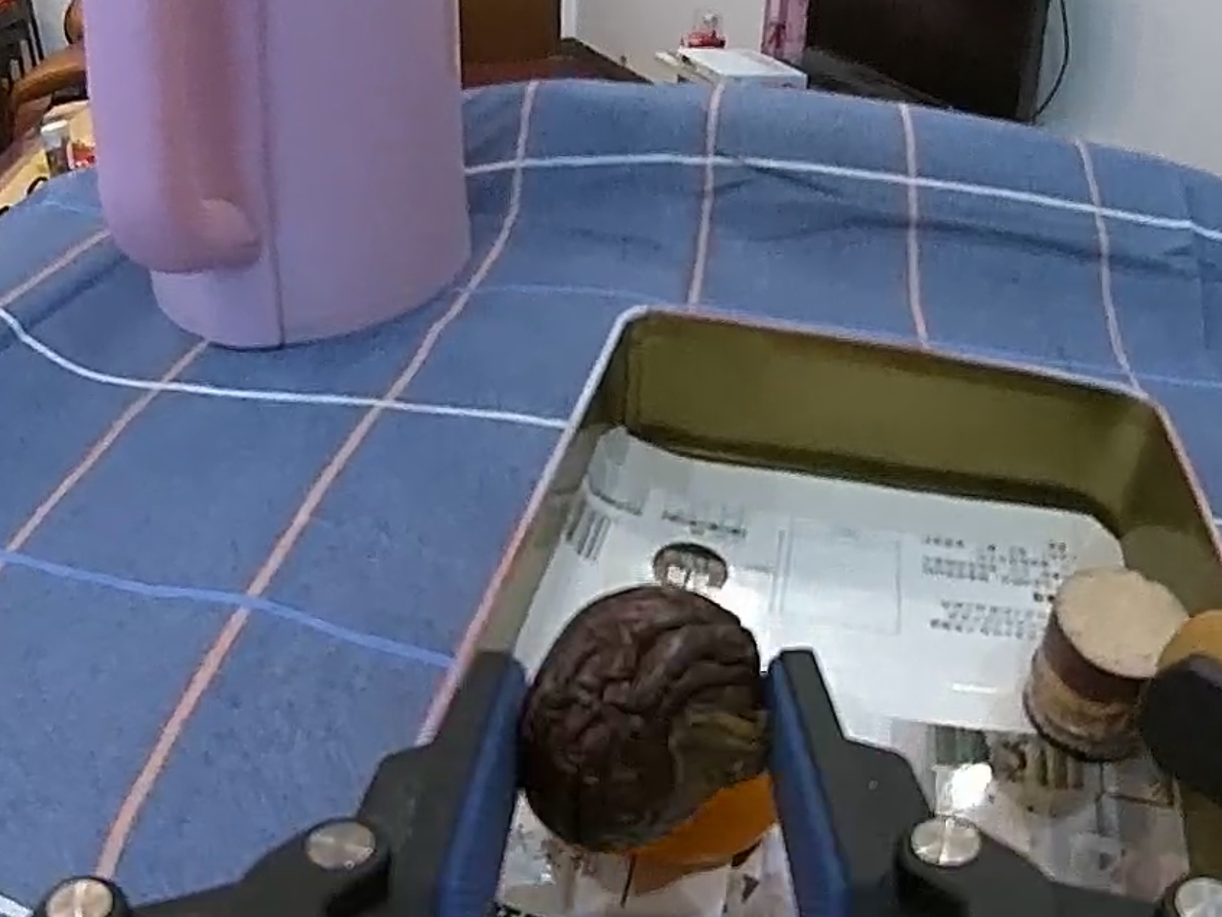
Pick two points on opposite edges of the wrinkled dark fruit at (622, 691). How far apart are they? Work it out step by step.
Actual size ≈ 2.9 cm
Edge pixels: (574, 617), (697, 807)
Size in the image = √((697 − 574)² + (807 − 617)²) = 226 px
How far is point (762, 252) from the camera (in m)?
0.360
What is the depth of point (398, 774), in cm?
9.0
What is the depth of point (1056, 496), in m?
0.236
